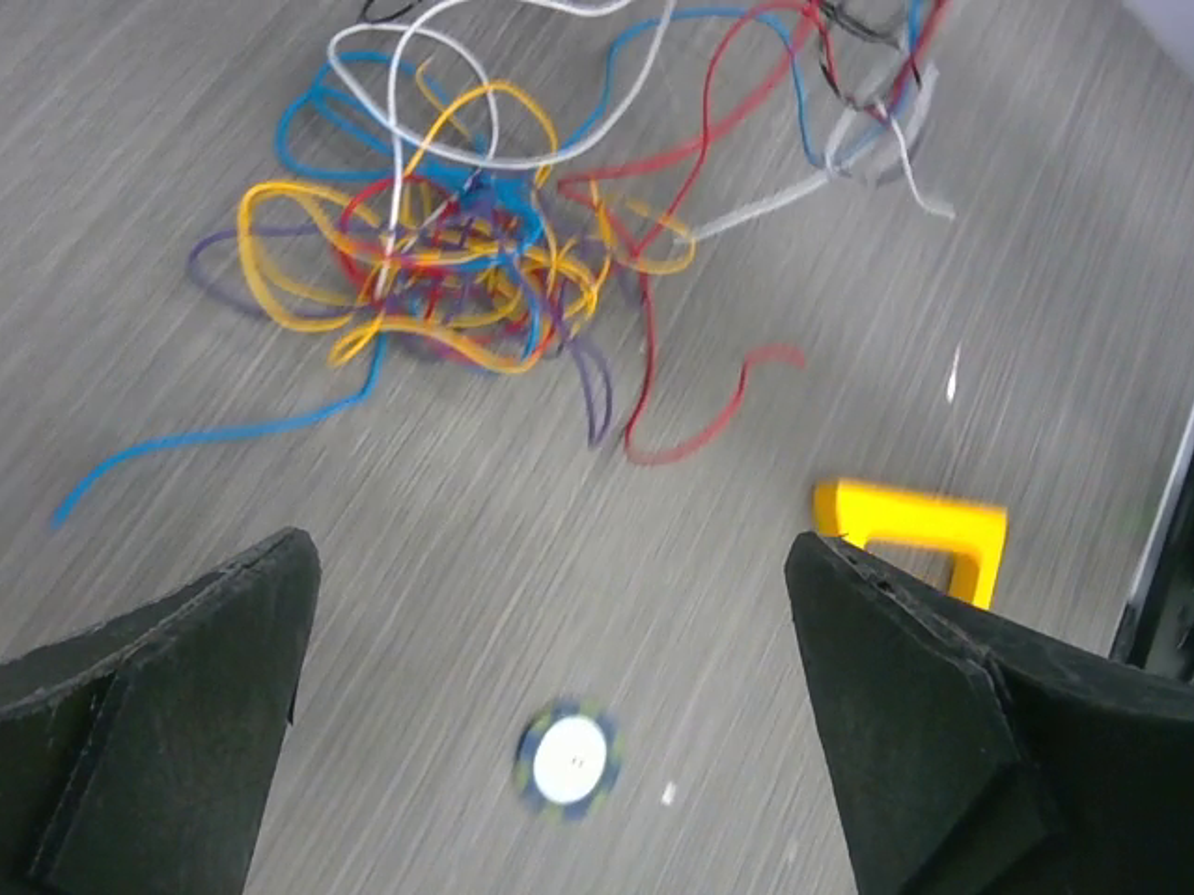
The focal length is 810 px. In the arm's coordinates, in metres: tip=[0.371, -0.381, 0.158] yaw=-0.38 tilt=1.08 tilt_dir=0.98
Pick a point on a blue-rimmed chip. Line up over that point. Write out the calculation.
Blue-rimmed chip: at (566, 759)
Spot straight below the gripper: (419, 566)
Offset right in the image ≈ 0.054 m
Offset up in the image ≈ -0.069 m
Image right, in the arm's axes = (cos(yaw), sin(yaw)) = (cos(-0.38), sin(-0.38)) = (0.929, -0.371)
Image up, in the arm's axes = (-sin(yaw), cos(yaw)) = (0.371, 0.929)
Move = offset right · image right + offset up · image up = 0.054 · (0.929, -0.371) + (-0.069) · (0.371, 0.929) = (0.025, -0.084) m
Target = tip + move = (0.371, -0.381) + (0.025, -0.084) = (0.396, -0.465) m
Length of the move = √(0.025² + (-0.084)²) = 0.088 m
Lined up to begin with (within 0.02 m)? 0.088 ≥ 0.02, so no
